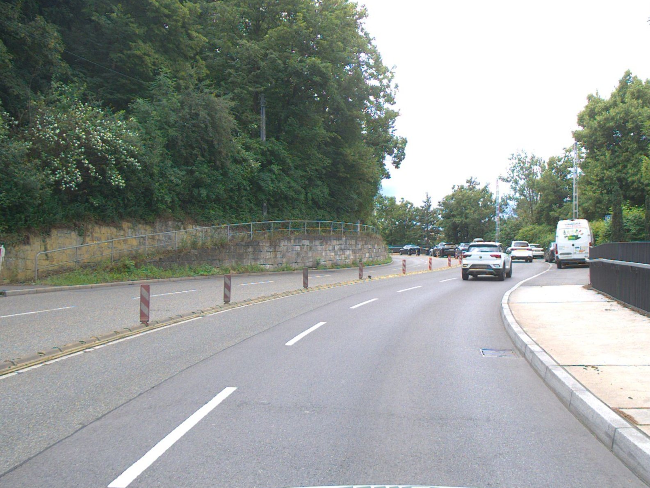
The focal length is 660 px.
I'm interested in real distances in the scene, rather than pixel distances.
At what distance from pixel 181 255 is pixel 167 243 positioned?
216cm

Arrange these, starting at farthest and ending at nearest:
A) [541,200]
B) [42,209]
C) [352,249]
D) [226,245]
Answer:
[541,200] > [352,249] > [226,245] > [42,209]

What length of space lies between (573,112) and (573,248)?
2178cm

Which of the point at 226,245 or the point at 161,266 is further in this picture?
the point at 226,245

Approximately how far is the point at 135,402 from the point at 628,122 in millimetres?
51598

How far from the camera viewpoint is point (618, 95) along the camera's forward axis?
172ft

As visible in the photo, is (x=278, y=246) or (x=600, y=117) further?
(x=600, y=117)

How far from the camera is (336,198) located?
45.6m

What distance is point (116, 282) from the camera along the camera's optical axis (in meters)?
22.3

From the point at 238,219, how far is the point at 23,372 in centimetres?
2749

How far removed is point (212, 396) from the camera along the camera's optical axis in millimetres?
6739

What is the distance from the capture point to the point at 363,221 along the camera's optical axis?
5693 cm

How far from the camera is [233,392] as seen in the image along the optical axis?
6.89 meters

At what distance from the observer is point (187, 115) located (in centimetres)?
2971

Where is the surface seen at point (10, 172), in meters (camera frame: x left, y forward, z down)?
(10.00, 21.51, -2.18)

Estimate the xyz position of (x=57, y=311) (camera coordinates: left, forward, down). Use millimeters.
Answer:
(5572, 14066, 1336)

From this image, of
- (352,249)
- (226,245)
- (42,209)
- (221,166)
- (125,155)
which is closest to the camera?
(42,209)

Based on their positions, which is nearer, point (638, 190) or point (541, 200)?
point (638, 190)

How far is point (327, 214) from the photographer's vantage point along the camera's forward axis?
146ft

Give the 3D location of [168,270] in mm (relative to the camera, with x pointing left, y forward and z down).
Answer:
(6231, 26691, 1014)

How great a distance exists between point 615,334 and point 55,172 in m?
20.4

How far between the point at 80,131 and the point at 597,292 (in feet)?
58.3

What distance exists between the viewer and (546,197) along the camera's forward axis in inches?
2672
